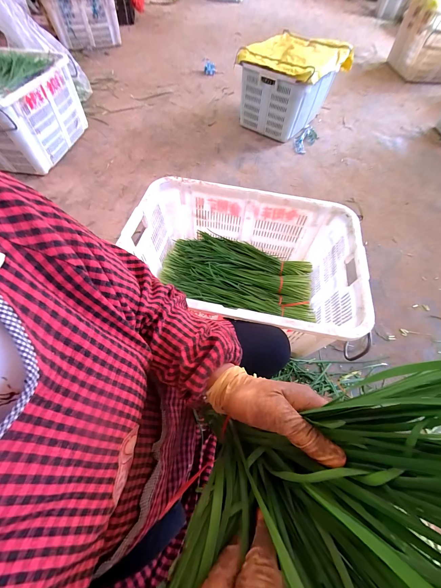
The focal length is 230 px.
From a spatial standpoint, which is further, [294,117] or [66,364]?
[294,117]

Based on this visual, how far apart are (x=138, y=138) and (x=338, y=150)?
4.018 ft

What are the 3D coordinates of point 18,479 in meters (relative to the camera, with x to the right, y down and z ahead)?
(-0.135, 0.124, 0.152)

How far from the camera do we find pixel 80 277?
19.8cm

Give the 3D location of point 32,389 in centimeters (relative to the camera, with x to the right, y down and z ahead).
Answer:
(-12.2, 6.2, 14.8)

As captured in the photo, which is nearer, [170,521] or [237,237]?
[170,521]

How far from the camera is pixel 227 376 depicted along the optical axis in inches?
9.94

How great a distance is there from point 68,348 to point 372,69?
2.82 m

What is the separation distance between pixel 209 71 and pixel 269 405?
2274 mm

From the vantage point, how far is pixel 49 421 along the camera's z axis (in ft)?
0.57

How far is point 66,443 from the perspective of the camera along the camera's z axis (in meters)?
0.18

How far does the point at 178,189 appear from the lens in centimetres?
77.4

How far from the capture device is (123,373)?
23.3 cm

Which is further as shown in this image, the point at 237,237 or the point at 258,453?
the point at 237,237

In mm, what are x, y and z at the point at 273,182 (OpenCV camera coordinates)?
(306, -647, 1317)

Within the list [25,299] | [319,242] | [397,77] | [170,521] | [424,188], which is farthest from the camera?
[397,77]

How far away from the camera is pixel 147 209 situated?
2.334ft

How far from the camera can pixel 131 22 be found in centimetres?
173.6

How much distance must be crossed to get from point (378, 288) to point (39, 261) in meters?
1.22

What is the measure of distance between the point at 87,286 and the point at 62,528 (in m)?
0.19

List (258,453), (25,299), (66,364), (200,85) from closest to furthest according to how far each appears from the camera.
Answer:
(25,299)
(66,364)
(258,453)
(200,85)

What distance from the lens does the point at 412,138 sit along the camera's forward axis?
4.898 feet

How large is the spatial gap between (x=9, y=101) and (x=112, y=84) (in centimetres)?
88.4
